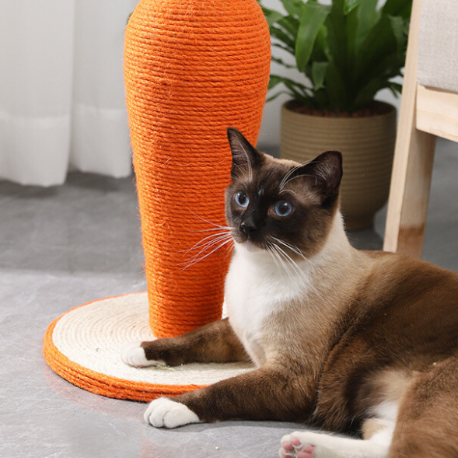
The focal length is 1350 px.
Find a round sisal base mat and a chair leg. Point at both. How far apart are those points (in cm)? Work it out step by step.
Round sisal base mat: pixel (103, 345), depth ≈ 155.0 cm
Chair leg: pixel (407, 131), depth ≈ 170.0 cm
Difference across the image ≈ 44.2 cm
Depth difference = 170.0 - 155.0 = 15.0 cm
Straight-line distance = sqrt(difference across the image^2 + depth difference^2) = sqrt(44.2^2 + 15.0^2) = 46.7 cm
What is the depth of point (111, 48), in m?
2.248
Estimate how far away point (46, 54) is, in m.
2.190
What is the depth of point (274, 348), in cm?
140.0
